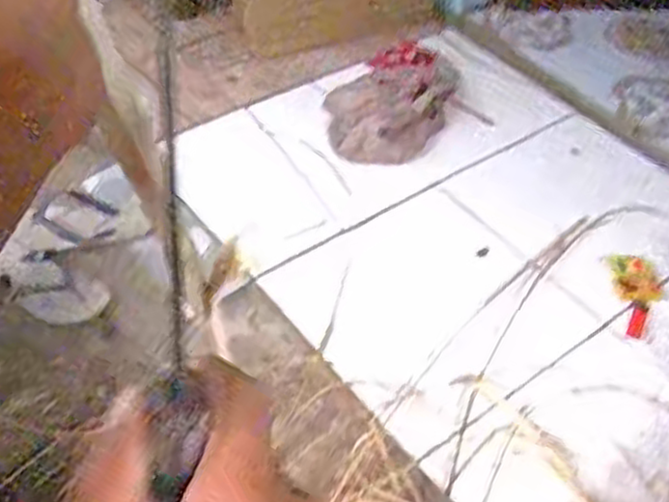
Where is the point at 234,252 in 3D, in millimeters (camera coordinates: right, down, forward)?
(-166, 2, 1266)

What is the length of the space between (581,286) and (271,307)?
19.92 inches

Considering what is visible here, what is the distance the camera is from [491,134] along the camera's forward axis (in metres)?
1.474

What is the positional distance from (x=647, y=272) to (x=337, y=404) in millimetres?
569

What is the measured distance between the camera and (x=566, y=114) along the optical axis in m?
1.542

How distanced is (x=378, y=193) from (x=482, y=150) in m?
0.242

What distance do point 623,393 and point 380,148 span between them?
614mm

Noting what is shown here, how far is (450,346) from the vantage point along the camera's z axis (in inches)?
44.84

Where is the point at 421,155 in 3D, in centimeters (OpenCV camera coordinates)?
(16.0, -17.5, 140.6)

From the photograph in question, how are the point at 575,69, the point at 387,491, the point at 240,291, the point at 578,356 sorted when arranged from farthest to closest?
the point at 575,69, the point at 240,291, the point at 578,356, the point at 387,491

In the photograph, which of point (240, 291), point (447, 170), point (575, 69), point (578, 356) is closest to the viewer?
point (578, 356)

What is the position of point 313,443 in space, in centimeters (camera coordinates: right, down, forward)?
(-3.0, 27.0, 107.3)

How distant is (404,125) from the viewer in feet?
4.713

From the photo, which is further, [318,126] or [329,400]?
[318,126]

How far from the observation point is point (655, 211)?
4.440 ft

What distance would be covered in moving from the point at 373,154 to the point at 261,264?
0.314 m

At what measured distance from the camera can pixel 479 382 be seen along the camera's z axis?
109.6 cm

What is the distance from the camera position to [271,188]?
1.354 meters

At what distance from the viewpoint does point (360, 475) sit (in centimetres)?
100.4

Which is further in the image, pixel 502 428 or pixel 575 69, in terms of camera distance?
pixel 575 69

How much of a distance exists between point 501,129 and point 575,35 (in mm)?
343

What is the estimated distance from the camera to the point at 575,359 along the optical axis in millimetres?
1124

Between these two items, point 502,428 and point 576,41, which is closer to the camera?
point 502,428
